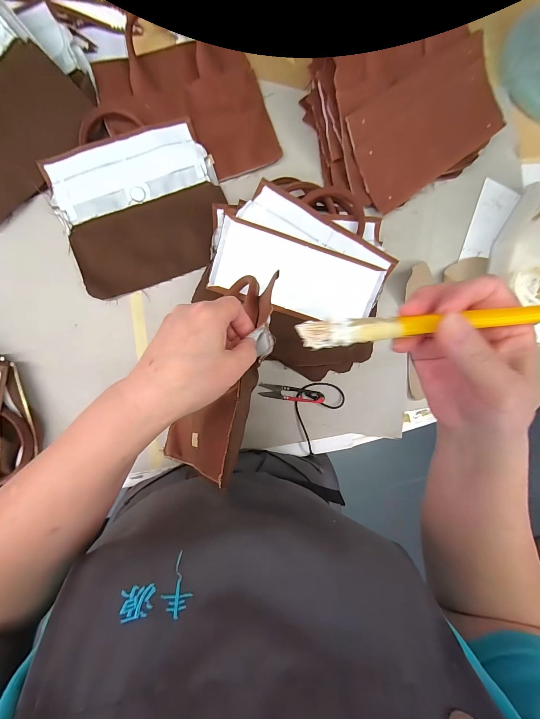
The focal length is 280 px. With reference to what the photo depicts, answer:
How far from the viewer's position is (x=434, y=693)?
0.515ft

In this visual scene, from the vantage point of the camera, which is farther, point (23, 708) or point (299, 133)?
point (299, 133)

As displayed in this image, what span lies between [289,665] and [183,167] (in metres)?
0.569

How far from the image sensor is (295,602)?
0.178 m

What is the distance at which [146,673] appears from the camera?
13.2 cm

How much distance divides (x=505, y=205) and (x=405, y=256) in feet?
0.664

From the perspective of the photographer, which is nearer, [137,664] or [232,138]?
[137,664]

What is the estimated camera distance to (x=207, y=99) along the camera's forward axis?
0.447 meters

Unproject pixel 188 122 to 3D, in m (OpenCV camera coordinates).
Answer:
(-0.126, -0.367, 0.440)

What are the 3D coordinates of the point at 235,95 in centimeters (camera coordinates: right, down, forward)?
(-5.5, -42.2, 45.2)

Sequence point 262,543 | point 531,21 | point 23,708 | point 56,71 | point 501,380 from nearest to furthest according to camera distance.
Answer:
point 23,708 < point 501,380 < point 262,543 < point 56,71 < point 531,21

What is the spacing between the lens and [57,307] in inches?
17.04

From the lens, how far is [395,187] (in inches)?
18.38

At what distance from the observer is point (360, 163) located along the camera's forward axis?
0.446 meters

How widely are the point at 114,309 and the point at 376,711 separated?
0.499 metres

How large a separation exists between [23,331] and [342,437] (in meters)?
0.533

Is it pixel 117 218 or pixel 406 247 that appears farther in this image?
pixel 406 247

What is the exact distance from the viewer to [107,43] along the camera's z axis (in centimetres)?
45.8

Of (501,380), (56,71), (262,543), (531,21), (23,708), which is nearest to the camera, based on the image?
(23,708)

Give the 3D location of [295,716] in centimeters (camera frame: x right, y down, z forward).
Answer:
(1.1, 15.7, 12.5)

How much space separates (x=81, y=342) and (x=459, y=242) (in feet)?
2.147

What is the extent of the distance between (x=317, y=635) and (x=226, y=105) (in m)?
0.642

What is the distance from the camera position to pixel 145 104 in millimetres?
442
